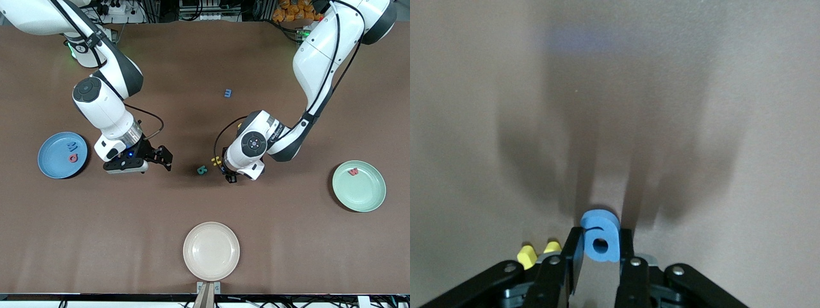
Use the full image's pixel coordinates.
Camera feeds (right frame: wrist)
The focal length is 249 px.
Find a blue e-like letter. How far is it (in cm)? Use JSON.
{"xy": [600, 236], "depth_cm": 15.1}
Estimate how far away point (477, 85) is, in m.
0.14
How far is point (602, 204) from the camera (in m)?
0.15
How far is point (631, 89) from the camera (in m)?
0.13
